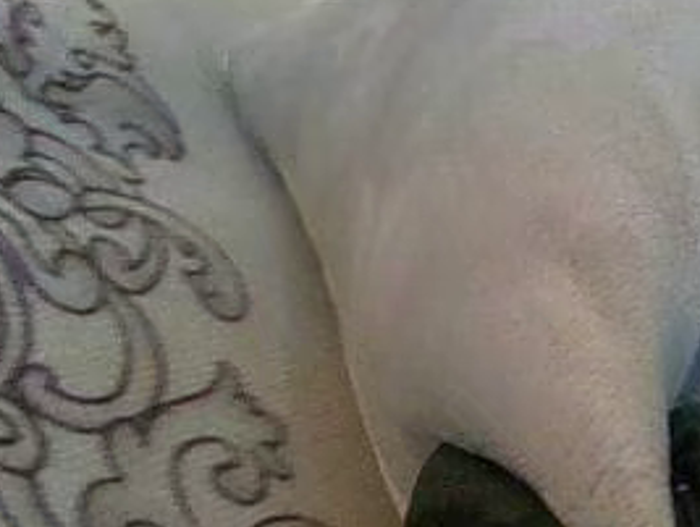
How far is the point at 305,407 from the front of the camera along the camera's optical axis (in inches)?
6.25

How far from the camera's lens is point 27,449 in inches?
5.22

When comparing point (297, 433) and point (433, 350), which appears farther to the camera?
point (297, 433)

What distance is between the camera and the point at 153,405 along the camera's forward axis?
14.9cm

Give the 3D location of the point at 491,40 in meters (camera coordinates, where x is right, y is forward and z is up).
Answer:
(0.016, 0.126, 0.025)

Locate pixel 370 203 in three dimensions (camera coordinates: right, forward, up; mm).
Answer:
(3, 130, 7)

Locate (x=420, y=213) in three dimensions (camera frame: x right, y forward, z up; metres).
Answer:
(0.007, 0.111, 0.005)

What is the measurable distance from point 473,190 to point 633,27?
3.5 centimetres

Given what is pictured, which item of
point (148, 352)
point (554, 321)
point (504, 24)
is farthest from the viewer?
point (148, 352)

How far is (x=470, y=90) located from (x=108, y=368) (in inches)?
2.52

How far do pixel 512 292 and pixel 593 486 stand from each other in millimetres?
24

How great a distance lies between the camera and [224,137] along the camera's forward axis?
0.683 feet

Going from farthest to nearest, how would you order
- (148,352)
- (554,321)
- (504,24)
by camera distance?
(148,352), (504,24), (554,321)

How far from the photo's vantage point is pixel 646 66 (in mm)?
115

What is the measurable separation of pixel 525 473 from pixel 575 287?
0.018 meters

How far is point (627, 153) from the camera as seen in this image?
0.327 feet

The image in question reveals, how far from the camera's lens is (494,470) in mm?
78

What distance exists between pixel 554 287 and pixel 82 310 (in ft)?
0.282

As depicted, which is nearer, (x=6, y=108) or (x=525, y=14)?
(x=525, y=14)

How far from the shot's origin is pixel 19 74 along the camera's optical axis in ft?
0.608

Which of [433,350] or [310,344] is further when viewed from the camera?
[310,344]

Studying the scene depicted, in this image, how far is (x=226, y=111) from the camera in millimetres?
216

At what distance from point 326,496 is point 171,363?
0.029 m
